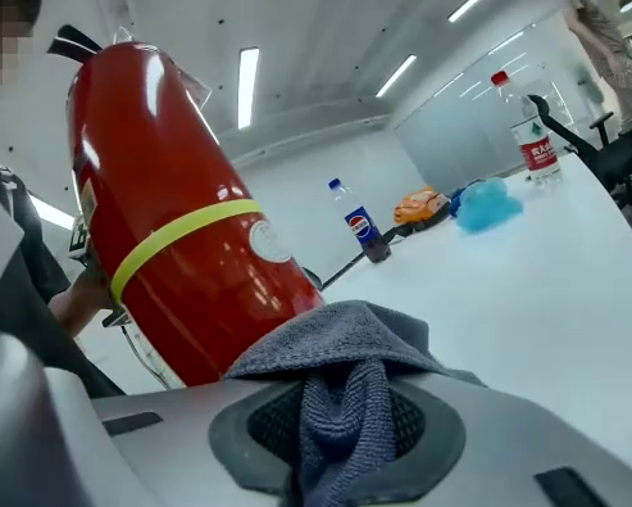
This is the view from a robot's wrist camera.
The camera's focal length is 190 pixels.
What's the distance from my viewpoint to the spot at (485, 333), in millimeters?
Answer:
~113 millimeters
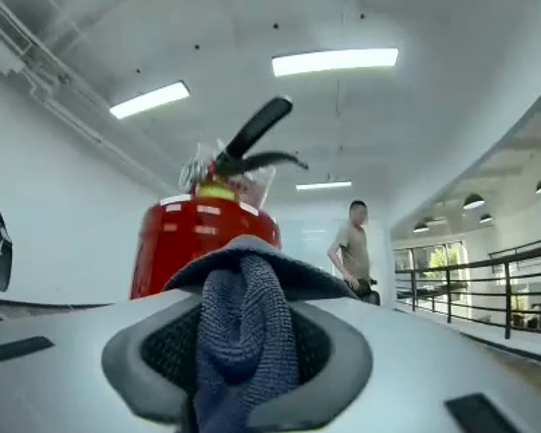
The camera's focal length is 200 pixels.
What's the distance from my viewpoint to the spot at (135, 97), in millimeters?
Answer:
~1844 millimeters
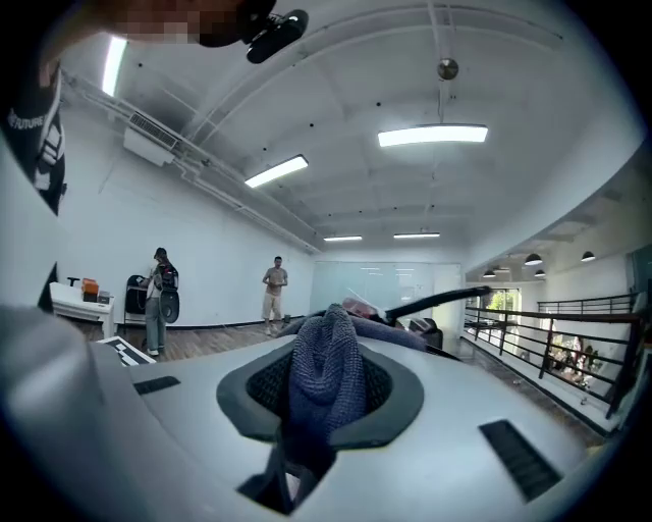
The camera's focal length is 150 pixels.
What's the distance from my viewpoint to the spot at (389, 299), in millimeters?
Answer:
~4710 millimeters
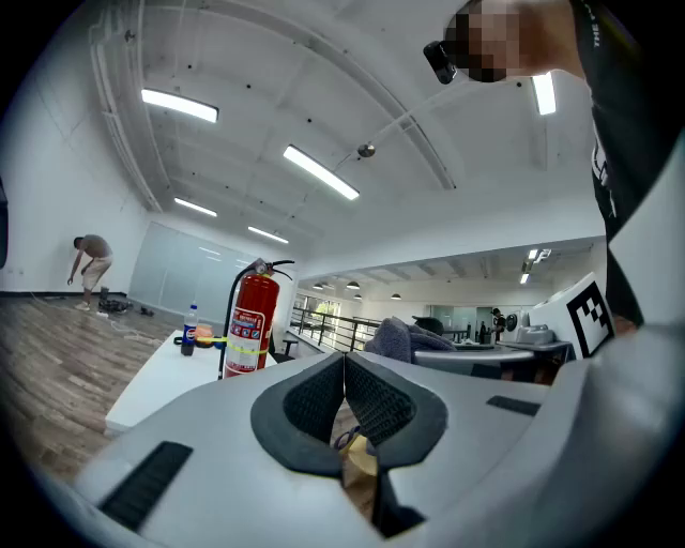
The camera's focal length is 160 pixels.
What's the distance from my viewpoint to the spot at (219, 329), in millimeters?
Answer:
~3844 millimeters
